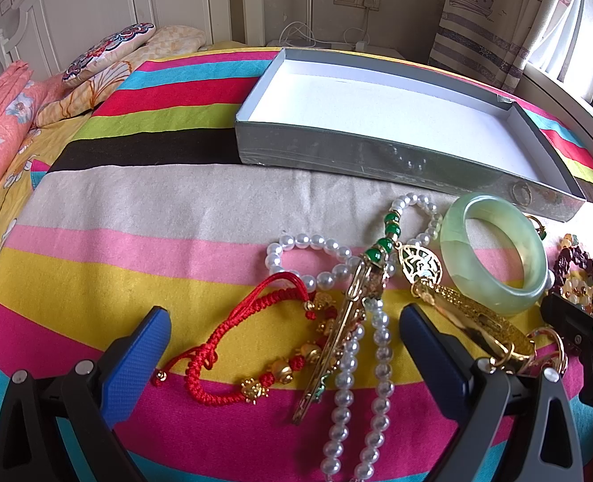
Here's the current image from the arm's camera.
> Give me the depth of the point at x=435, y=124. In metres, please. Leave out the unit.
0.217
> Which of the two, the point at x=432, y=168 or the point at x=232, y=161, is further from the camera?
point at x=232, y=161
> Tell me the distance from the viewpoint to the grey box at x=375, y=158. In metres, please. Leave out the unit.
0.153
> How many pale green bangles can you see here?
There is one pale green bangle.
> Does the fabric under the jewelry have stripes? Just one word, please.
Yes
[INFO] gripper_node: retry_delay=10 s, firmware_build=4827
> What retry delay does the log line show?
The retry delay is 10 s.
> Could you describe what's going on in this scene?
A tangle of jewelry, including pearl-like strands, a red braided bracelet and a pale green bangle, lies on a brightly striped cloth. An open, shallow grey box with a white inside sits behind it, and dark gripper fingers reach in from the bottom. Pillows or bedding and a curtain are visible in the background.
